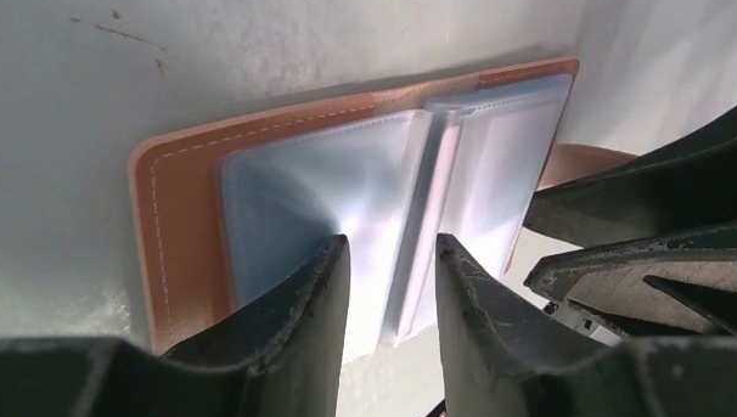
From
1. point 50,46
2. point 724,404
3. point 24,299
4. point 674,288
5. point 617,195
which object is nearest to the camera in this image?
point 724,404

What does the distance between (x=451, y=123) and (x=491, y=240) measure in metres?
0.069

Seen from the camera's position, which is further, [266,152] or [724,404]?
[266,152]

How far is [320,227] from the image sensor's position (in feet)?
0.456

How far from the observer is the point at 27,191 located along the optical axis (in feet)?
0.301

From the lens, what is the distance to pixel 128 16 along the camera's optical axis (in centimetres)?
8.6

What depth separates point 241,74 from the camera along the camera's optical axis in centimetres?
10.5

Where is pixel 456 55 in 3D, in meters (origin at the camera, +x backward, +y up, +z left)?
(-0.146, 0.044, -0.025)

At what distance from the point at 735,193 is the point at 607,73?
0.228 feet

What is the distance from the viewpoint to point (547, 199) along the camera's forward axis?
20.1 centimetres

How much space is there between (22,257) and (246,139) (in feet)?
0.150

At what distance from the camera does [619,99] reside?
0.242 m

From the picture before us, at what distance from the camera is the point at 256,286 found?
13.4 centimetres

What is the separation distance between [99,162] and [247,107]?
3.0 centimetres

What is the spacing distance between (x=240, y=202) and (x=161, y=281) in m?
0.024

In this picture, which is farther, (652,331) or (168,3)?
(652,331)

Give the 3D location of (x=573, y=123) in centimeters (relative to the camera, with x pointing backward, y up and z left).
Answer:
(-22.1, 3.7, -8.9)

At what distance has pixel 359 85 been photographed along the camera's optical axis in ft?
0.420

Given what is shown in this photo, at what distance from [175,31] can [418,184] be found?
8.3 cm

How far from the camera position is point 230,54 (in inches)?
3.99

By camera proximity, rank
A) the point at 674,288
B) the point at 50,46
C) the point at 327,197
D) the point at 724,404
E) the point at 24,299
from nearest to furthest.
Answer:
the point at 724,404 → the point at 50,46 → the point at 24,299 → the point at 327,197 → the point at 674,288

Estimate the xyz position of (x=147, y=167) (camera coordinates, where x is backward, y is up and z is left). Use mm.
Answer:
(-101, 8, 42)

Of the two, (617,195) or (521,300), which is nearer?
(521,300)
